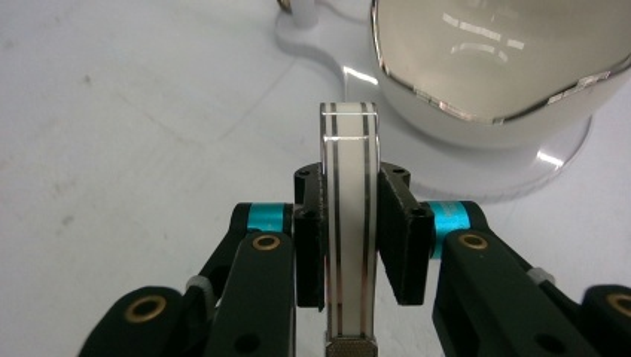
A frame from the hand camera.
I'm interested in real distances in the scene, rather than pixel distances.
The estimated distance from point (302, 258) to point (131, 21) is 37 centimetres.
Point (302, 258) has a depth from the camera of 8 centimetres.
The camera sees point (389, 63) at a depth of 18 centimetres.
The z-distance from the camera to point (48, 332) is 21 centimetres.
The distance between the camera and point (131, 21) comes out to 34 centimetres.
Point (581, 149) is farther from the camera than point (482, 261) by 14 centimetres.
The straight-line distance between point (456, 89) and point (48, 332) is 31 centimetres.
